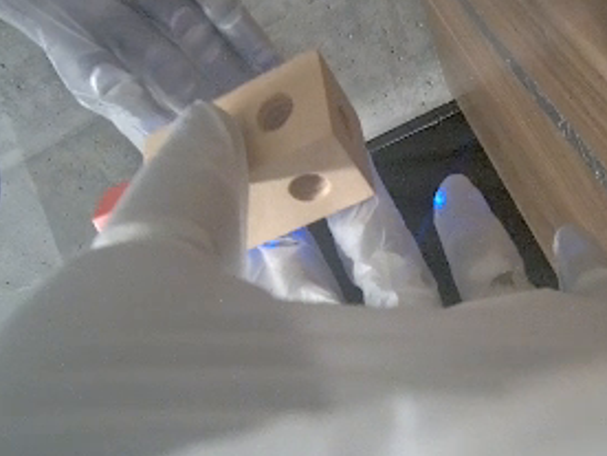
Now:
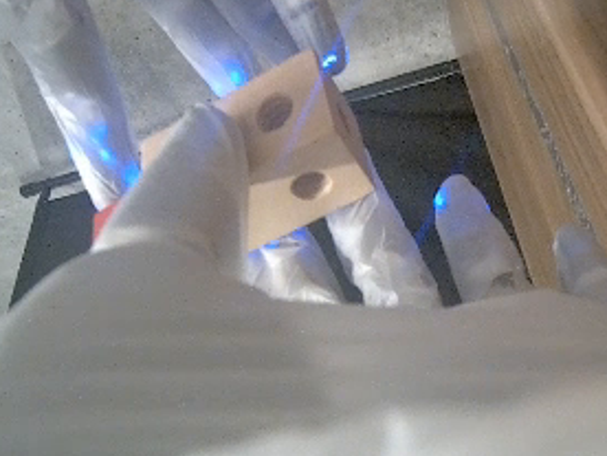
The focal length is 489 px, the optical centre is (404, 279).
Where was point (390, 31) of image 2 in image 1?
[386, 87]
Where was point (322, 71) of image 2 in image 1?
moved
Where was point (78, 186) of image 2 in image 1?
hidden
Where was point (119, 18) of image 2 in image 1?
hidden
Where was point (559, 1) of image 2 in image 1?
out of view
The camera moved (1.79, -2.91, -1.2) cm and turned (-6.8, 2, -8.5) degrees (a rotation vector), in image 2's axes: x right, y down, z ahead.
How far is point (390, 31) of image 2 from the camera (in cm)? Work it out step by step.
Same point in image 1: (386, 87)
Lens distortion: small, but non-square pixels can throw off triangulation
Estimated depth ~ 84.9 cm
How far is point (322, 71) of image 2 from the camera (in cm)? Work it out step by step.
Same point in image 1: it moved, so can't triangulate
Estimated depth ~ 13.8 cm
